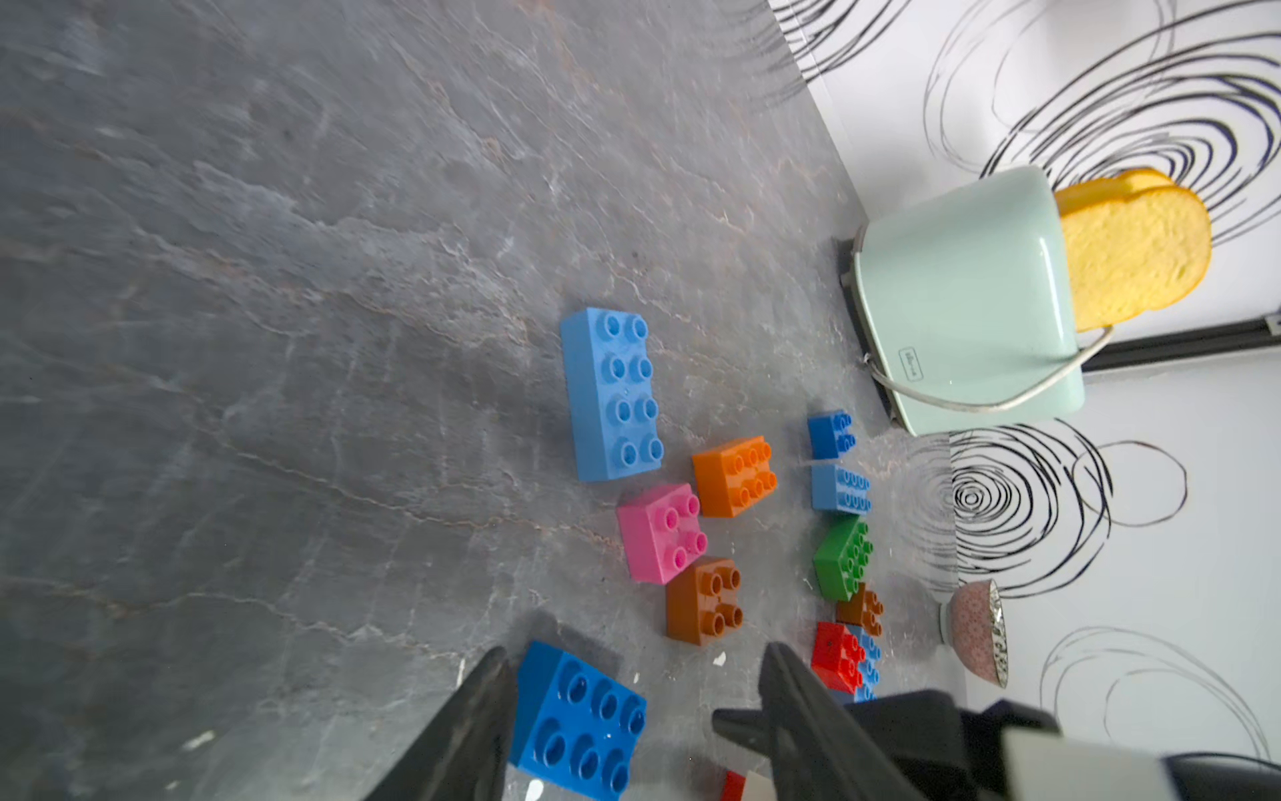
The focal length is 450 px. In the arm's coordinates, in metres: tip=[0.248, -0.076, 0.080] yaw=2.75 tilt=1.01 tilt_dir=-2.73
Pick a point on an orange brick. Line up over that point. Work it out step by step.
Orange brick: pixel (736, 479)
Going straight down, the gripper lands at: (465, 603)
Error right in the image ≈ 0.136 m
Error up in the image ≈ 0.039 m
Image right, in the arm's axes = (cos(yaw), sin(yaw)) = (cos(2.75), sin(2.75)) = (-0.924, 0.382)
Image up, in the arm's axes = (-sin(yaw), cos(yaw)) = (-0.382, -0.924)
Move = error right × image right + error up × image up = 0.136 × (-0.924, 0.382) + 0.039 × (-0.382, -0.924) = (-0.141, 0.016) m
New position = tip + move = (0.248, -0.076) + (-0.141, 0.016) = (0.107, -0.060) m
Length of the move = √((-0.141)² + 0.016²) = 0.142 m
Lined up to begin with (within 0.02 m)? 0.142 ≥ 0.02, so no
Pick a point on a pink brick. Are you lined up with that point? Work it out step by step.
Pink brick: pixel (664, 541)
Going straight down, the gripper lands at: (465, 603)
Error right in the image ≈ 0.076 m
Error up in the image ≈ 0.014 m
Image right, in the arm's axes = (cos(yaw), sin(yaw)) = (cos(2.75), sin(2.75)) = (-0.924, 0.382)
Image up, in the arm's axes = (-sin(yaw), cos(yaw)) = (-0.382, -0.924)
Move = error right × image right + error up × image up = 0.076 × (-0.924, 0.382) + 0.014 × (-0.382, -0.924) = (-0.076, 0.016) m
New position = tip + move = (0.248, -0.076) + (-0.076, 0.016) = (0.172, -0.060) m
Length of the move = √((-0.076)² + 0.016²) = 0.078 m
Lined up (within 0.02 m)? 0.078 ≥ 0.02, so no
